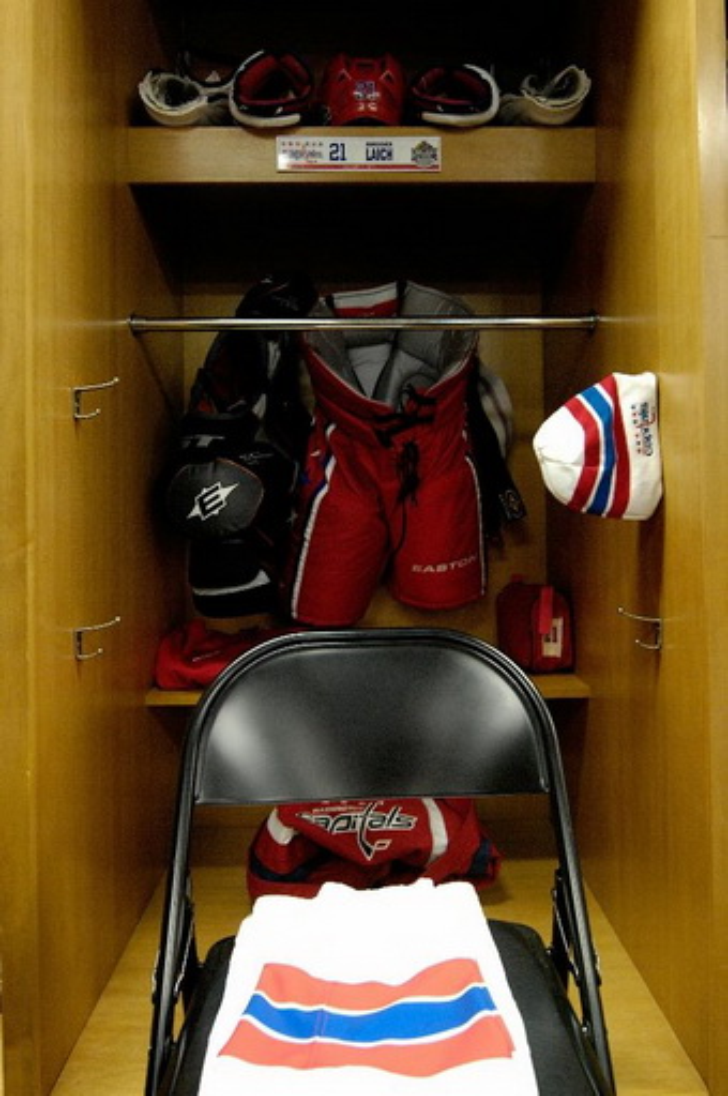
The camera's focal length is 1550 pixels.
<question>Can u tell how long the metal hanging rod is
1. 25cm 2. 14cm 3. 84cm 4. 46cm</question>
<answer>3</answer>
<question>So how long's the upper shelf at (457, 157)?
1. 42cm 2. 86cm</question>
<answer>2</answer>
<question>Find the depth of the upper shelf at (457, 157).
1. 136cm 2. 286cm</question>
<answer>2</answer>
